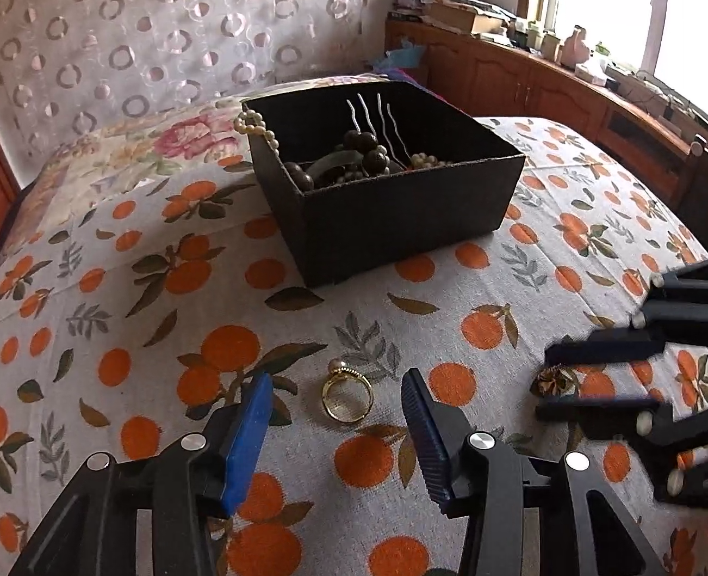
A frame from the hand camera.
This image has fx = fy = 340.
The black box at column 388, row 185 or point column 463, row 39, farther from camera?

It would be point column 463, row 39.

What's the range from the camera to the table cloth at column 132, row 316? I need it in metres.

It's roughly 0.149m from the lens.

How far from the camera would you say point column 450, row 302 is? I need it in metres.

Estimated at 0.162m.

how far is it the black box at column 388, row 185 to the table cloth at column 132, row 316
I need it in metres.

Estimated: 0.144m.

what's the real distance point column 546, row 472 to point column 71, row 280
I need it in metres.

Close to 0.260m.

